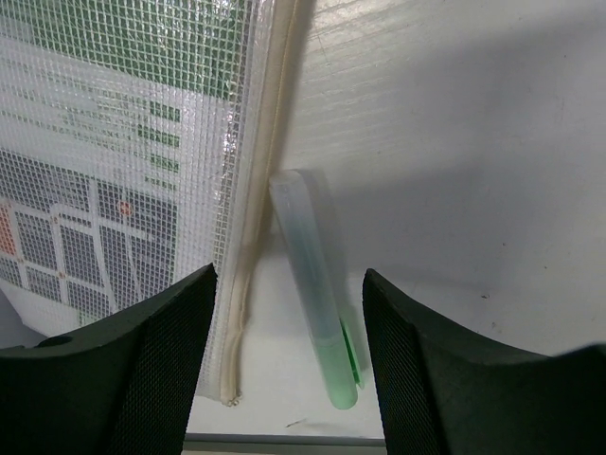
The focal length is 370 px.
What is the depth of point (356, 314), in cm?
17.9
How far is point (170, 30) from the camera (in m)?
0.132
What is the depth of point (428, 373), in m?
0.071
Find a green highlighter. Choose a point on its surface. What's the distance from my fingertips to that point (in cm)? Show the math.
Where the fingertips would meet: pixel (286, 274), depth ≈ 14.9 cm
Green highlighter: pixel (329, 334), depth ≈ 16.6 cm
Forward = object depth − fingertip depth = 16.6 − 14.9 = 1.7 cm
Right of the fingertips ≈ 1.8 cm
Down from the fingertips ≈ 2.9 cm
Distance = √(forward² + right² + down²) = √(1.7² + 1.8² + 2.9²) = 3.8 cm
